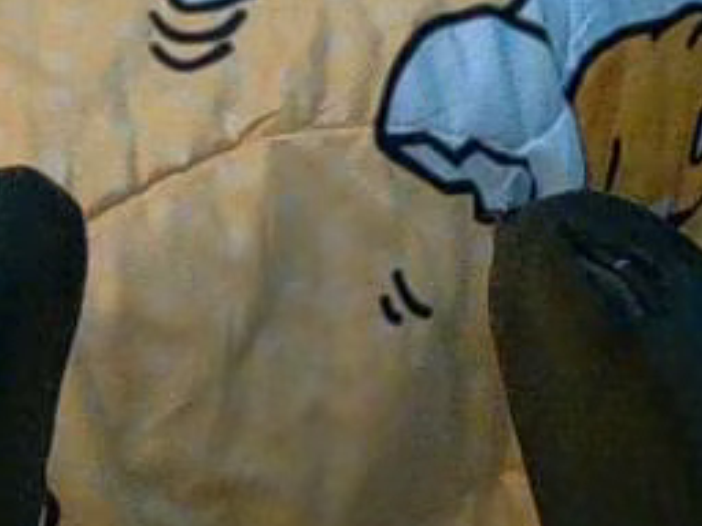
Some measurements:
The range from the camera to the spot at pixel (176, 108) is 43 cm.
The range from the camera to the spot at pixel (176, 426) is 42 cm.
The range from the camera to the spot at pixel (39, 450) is 8 cm.
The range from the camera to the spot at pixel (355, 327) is 45 cm.
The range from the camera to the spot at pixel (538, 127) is 50 cm.
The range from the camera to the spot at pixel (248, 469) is 44 cm.
